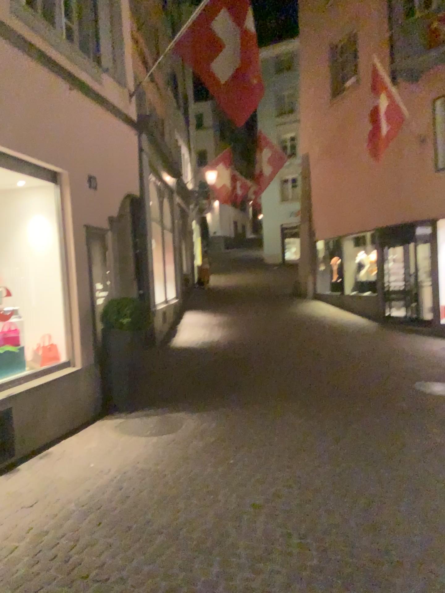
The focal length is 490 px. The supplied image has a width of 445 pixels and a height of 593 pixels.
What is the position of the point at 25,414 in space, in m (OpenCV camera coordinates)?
(-1.73, 1.10, 4.32)

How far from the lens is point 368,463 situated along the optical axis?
13.6ft

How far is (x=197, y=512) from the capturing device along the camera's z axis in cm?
324

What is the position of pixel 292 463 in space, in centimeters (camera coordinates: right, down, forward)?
(58, 143, 405)

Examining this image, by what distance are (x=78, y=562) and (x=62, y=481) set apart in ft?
3.40

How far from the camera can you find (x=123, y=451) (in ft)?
13.7

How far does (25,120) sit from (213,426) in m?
3.35

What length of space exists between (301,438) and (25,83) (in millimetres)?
4121

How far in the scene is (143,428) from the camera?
15.5 ft

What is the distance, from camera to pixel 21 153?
4398mm

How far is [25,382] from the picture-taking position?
443cm

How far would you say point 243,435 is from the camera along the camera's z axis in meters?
4.60

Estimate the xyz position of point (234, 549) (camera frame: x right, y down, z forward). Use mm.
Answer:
(73, 1501, 2846)

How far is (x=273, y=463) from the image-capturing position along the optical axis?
4.04 metres

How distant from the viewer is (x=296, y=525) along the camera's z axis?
3.12 metres

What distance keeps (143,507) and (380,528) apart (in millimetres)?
1542

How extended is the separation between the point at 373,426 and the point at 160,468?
2.31m
